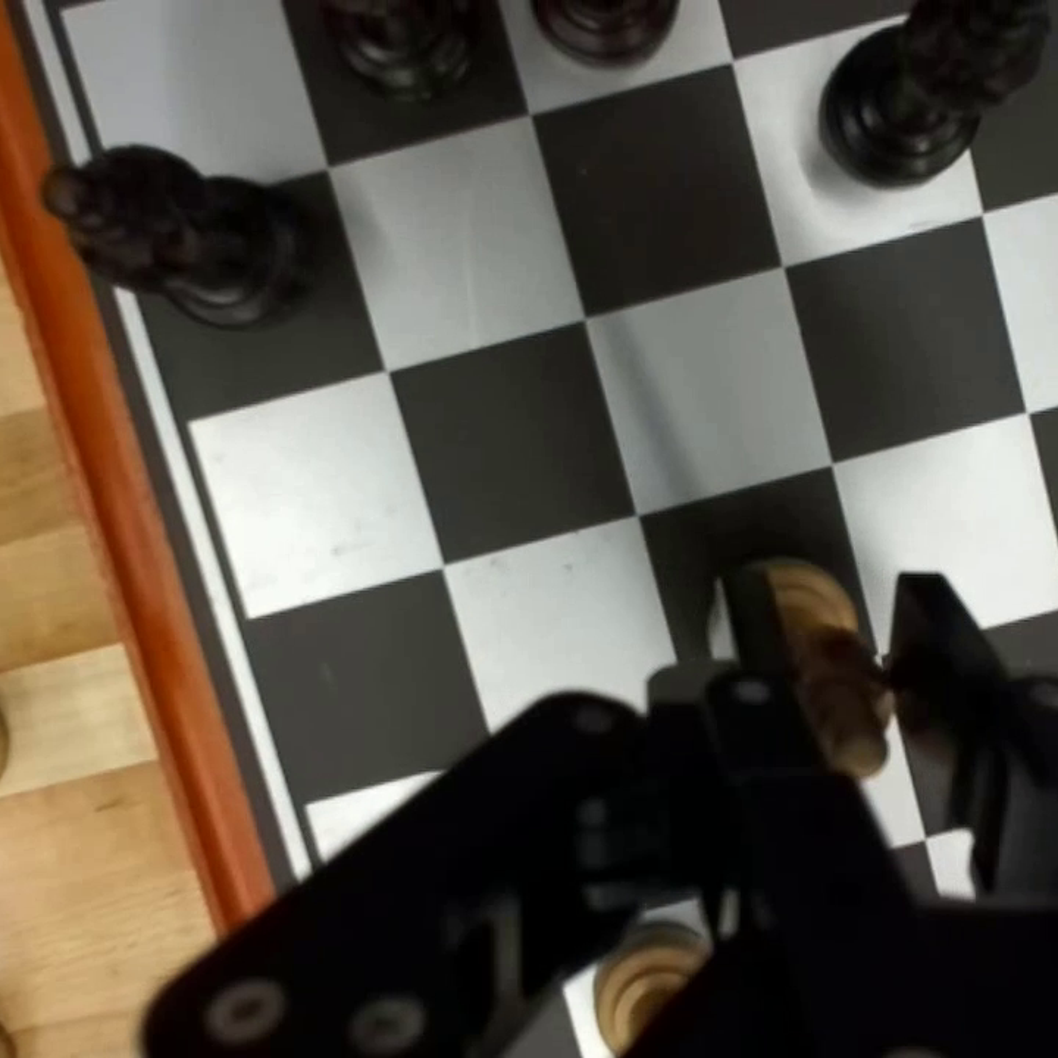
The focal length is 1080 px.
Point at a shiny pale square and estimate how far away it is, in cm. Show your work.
Location: (957, 516)
Endpoints: (857, 560), (1050, 508)
Size in pixels = sqrt((1050 - 857)**2 + (560 - 508)**2) = 200 px
Physical size ~ 4.0 cm
Distance = focal length * physical size / size in pixels = 1080 * 4.0 / 200 = 21.6 cm
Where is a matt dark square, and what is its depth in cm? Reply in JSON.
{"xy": [706, 537], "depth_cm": 21.5}
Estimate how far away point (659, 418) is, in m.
0.212
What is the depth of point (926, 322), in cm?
21.1
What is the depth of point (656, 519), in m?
0.215
